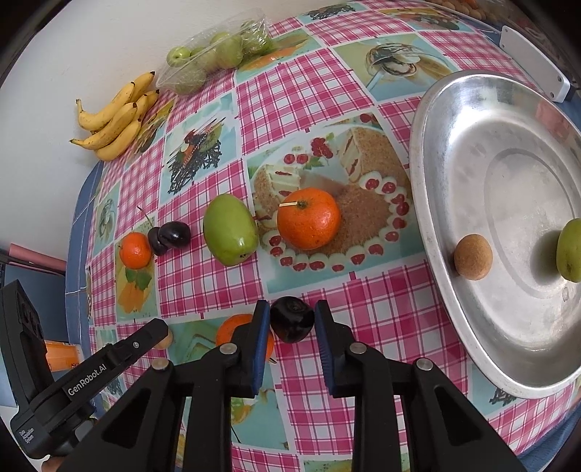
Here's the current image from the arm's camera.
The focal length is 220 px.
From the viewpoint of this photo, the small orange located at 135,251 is 19cm away.
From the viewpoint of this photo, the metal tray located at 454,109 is 10cm away.
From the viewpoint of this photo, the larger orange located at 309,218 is 12cm away.
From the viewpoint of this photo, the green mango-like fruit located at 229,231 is 13cm away.
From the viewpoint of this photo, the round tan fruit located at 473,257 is 9cm away.
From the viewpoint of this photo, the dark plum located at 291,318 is 12cm away.
